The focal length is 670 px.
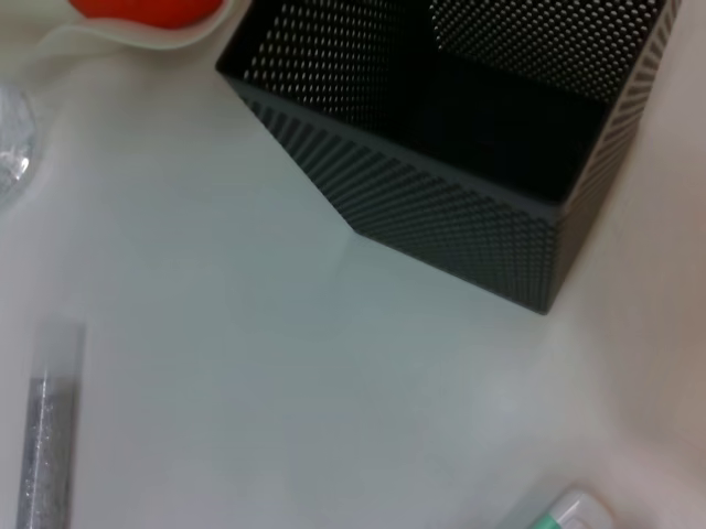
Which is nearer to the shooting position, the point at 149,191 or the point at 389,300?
the point at 389,300

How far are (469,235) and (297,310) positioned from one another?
8.9 cm

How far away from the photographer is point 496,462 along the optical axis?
202 millimetres

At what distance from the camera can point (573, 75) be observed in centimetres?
21.0

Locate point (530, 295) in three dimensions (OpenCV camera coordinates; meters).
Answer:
(0.048, 0.009, 0.191)

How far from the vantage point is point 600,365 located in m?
0.20

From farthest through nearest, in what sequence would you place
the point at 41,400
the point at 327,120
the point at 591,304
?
1. the point at 41,400
2. the point at 591,304
3. the point at 327,120

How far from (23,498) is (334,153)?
0.17m

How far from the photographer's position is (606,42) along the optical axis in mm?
186

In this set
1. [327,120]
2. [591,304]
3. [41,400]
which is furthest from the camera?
[41,400]

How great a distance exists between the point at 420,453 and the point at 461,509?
0.02 metres

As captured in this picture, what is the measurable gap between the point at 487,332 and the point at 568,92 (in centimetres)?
8.3

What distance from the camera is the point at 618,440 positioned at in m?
0.20

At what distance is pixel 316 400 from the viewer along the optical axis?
0.721 ft

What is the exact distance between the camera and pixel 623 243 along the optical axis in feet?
0.68

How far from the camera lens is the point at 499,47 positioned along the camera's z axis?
0.704 feet

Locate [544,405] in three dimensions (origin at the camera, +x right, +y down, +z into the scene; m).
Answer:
(0.056, 0.042, 0.203)

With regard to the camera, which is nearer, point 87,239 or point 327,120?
point 327,120

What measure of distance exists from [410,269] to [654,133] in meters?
0.09

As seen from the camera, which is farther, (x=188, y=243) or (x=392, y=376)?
(x=188, y=243)

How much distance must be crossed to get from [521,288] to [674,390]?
0.06 m

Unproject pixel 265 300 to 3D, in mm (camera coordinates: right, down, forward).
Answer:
(-33, 12, 233)

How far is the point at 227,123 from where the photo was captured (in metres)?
0.25
